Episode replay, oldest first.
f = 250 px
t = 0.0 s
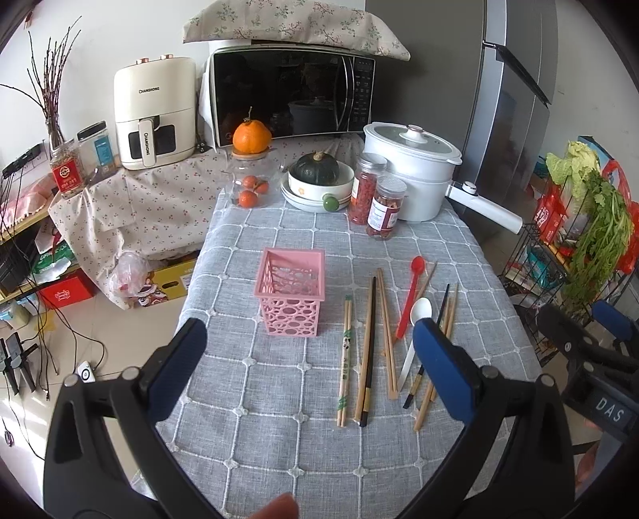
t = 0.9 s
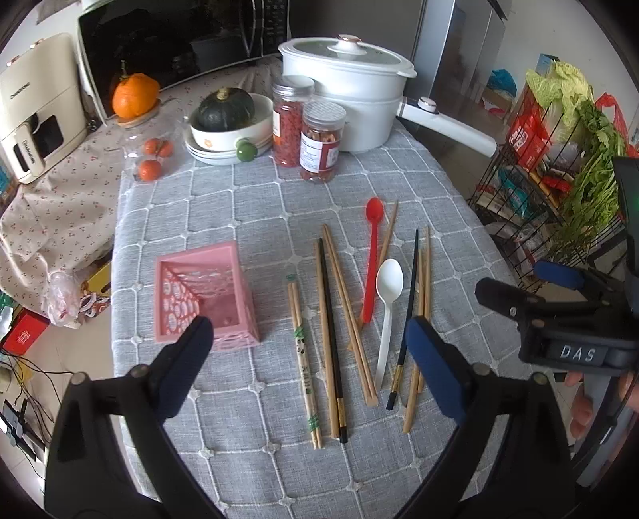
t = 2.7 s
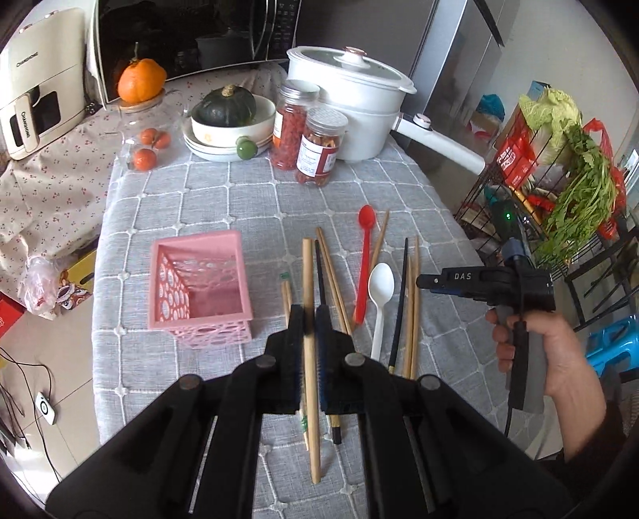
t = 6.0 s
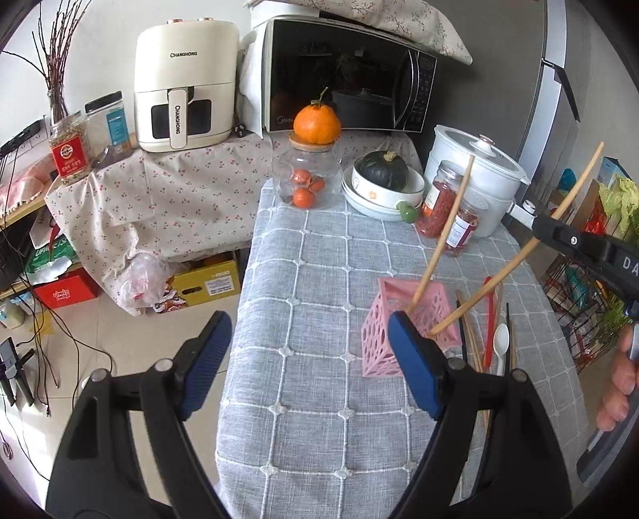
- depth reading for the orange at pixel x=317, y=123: 0.354 meters.
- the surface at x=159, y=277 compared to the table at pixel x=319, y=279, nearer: The table at pixel x=319, y=279.
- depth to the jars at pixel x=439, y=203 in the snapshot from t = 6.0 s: 0.385 meters.
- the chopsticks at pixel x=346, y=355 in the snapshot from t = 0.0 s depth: 0.296 meters.
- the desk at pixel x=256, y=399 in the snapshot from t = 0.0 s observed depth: 0.251 meters.
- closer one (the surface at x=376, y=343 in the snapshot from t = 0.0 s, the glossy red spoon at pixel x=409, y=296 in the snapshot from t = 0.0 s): The surface at x=376, y=343 in the snapshot from t = 0.0 s.
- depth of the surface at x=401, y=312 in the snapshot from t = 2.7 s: 0.281 meters.
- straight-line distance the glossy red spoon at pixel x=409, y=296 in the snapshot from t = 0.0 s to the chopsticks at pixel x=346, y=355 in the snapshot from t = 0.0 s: 0.148 meters.
